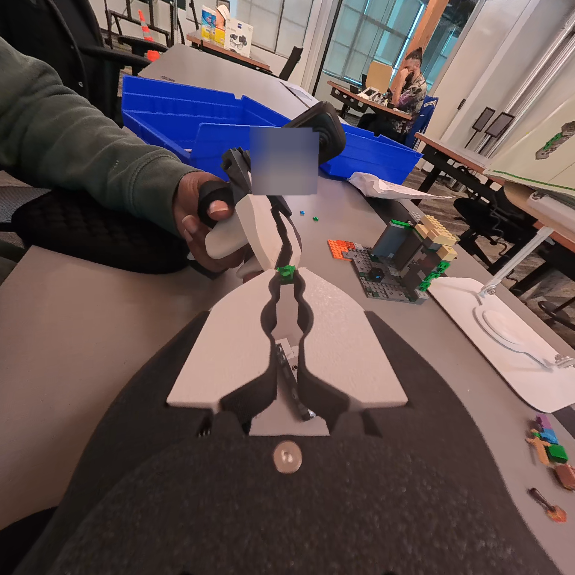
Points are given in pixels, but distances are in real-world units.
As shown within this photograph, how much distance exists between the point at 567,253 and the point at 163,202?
6.018ft

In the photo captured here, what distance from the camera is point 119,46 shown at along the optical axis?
151.86 inches

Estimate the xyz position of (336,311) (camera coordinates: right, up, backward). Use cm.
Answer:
(1.9, -1.0, -9.5)

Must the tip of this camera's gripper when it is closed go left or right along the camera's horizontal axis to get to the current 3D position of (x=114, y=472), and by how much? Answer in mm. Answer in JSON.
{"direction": "left", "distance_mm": 36}

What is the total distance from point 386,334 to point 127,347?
21.0cm

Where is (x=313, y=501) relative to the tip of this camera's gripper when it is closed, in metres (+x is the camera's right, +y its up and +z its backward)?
(0.005, -0.047, 0.101)

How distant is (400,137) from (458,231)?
5.358ft

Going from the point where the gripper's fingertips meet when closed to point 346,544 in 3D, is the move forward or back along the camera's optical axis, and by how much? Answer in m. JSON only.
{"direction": "back", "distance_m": 0.105}

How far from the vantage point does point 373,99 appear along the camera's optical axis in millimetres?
2923

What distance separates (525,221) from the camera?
4.933 feet

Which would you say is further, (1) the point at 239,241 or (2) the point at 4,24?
(2) the point at 4,24

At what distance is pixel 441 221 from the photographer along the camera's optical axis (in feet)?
9.993

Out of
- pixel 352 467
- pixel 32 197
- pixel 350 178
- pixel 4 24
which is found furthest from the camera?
pixel 4 24

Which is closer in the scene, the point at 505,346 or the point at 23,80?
the point at 23,80

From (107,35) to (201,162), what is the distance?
19.599 ft

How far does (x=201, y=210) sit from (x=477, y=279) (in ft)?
1.809

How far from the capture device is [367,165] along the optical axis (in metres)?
0.656

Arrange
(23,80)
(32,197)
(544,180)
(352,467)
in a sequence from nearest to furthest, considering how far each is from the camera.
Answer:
1. (352,467)
2. (23,80)
3. (544,180)
4. (32,197)

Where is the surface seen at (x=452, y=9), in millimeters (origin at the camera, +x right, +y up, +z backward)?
(3021, 5080, -4412)

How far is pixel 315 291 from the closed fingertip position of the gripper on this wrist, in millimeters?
40

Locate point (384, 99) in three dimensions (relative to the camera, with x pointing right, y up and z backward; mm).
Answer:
(1152, 2242, -2878)

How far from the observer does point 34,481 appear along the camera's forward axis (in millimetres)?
138

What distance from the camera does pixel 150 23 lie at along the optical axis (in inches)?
161.53

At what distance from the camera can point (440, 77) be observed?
4579 millimetres

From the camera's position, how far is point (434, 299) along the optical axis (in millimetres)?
390

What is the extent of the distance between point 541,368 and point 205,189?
48.3 centimetres

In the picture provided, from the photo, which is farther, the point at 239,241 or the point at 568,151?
the point at 568,151
